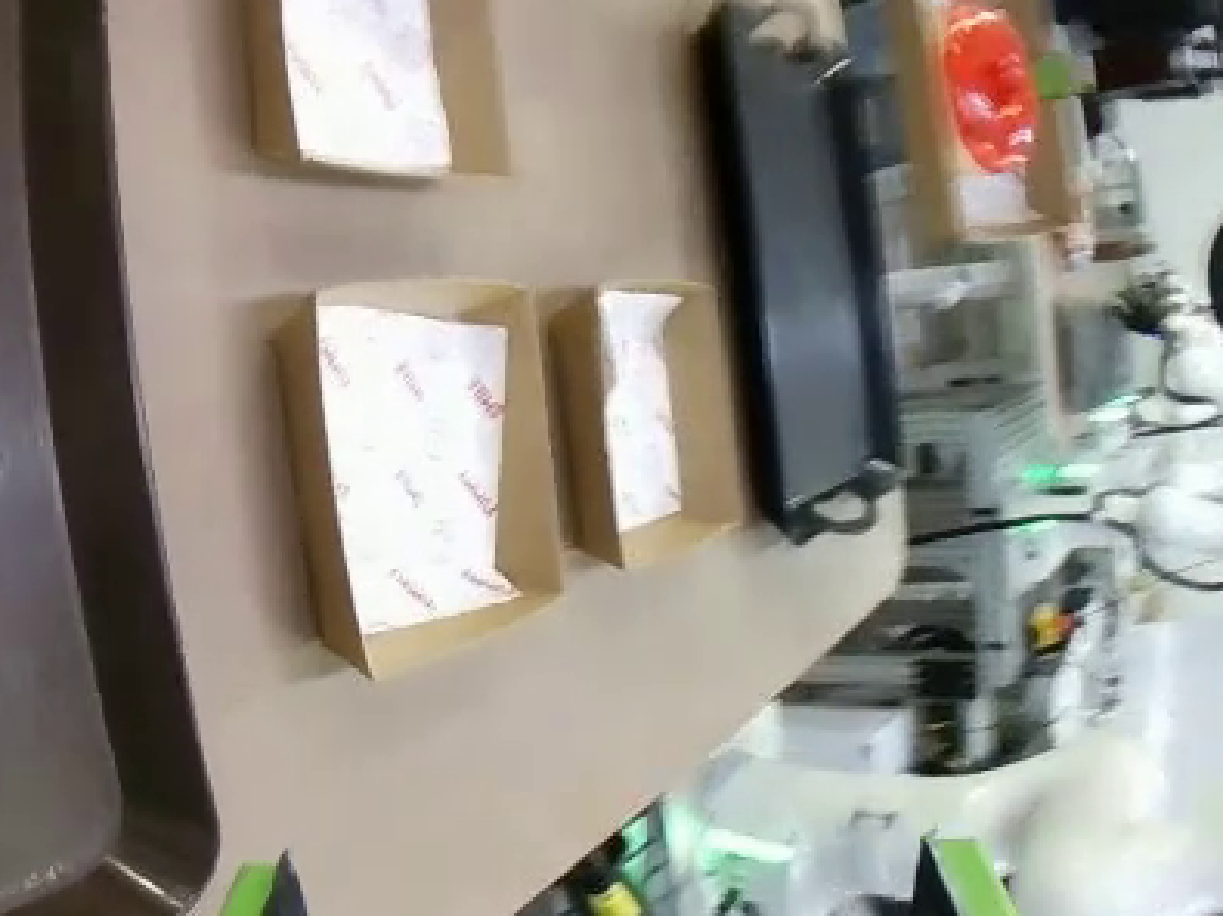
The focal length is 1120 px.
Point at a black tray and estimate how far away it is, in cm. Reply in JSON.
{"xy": [800, 246], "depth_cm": 83.1}
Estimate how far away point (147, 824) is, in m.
0.336
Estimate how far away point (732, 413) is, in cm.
72.8
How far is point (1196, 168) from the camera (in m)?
4.050
